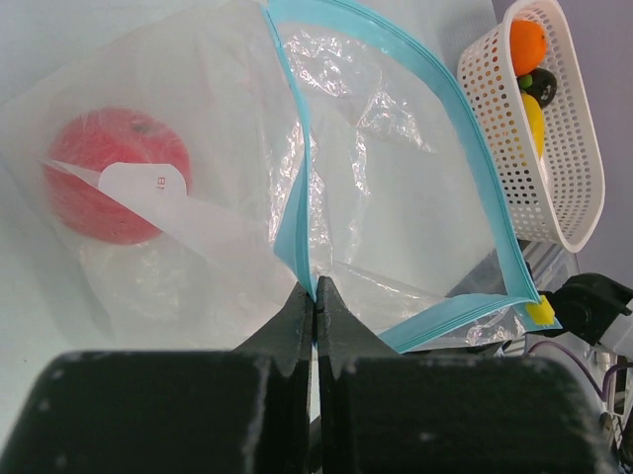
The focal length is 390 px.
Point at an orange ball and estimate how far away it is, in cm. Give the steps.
Position in the image: (528, 44)
Opposite edges: (526, 21), (530, 71)
Apparent size = √((530 - 526)² + (71 - 21)²) = 50 px
Physical size ≈ 6.7 cm
Depth = focal length × physical size / apparent size = 390 × 6.7 / 50 = 52.3 cm
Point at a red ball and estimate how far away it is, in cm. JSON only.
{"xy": [104, 137], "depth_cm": 25.1}
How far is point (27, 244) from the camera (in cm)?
23.1
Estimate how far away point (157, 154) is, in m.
0.269
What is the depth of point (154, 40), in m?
0.287
